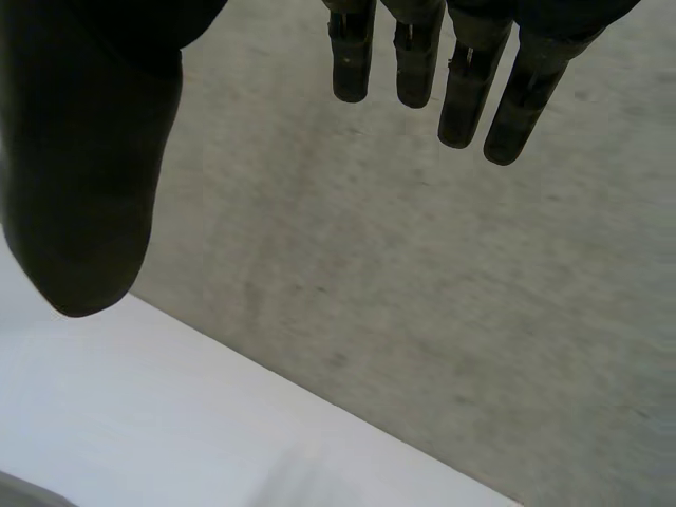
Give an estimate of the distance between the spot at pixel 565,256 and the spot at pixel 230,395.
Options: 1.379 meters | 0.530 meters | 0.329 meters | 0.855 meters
0.530 meters
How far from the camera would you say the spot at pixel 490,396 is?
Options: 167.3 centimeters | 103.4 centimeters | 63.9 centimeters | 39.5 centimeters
63.9 centimeters
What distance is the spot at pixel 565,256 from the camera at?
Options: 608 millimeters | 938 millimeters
608 millimeters
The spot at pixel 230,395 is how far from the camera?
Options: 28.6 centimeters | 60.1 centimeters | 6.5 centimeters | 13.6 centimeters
60.1 centimeters
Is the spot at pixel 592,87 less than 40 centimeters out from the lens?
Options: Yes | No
No
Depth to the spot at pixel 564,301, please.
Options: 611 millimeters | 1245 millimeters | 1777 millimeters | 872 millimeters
611 millimeters
